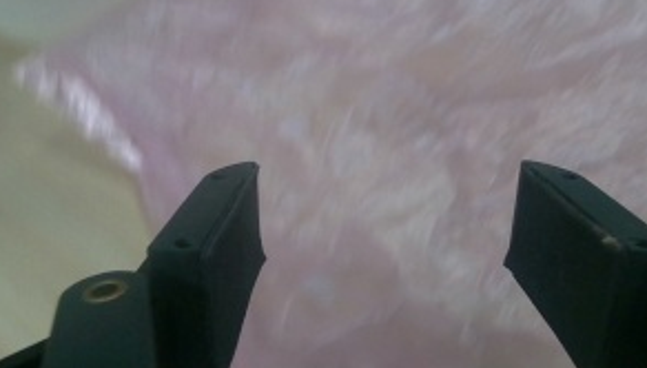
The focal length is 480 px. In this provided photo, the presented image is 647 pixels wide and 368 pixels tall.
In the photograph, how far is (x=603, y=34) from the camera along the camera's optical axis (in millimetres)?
185

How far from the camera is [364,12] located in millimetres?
202

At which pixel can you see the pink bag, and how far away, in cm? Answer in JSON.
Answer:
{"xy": [428, 94], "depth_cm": 17.8}

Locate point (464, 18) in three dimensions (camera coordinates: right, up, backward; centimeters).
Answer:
(5.9, 6.9, -19.6)

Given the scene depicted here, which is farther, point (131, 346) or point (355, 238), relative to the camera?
point (355, 238)

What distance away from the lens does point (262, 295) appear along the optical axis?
5.78 inches

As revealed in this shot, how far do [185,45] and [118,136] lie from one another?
4.8 centimetres

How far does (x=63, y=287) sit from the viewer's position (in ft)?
0.502

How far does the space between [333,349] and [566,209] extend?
0.266 feet

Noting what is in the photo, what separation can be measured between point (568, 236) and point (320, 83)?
0.405 ft

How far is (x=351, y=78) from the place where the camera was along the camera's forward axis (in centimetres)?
18.4

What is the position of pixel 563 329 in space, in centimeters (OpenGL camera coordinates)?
(4.0, -2.4, -8.0)

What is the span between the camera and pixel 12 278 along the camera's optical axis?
15.6 centimetres

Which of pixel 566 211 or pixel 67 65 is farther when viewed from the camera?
pixel 67 65

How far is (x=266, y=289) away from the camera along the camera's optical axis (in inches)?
5.82

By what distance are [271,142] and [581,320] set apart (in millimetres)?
120

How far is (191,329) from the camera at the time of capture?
71 millimetres

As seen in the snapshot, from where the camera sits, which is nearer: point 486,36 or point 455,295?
point 455,295
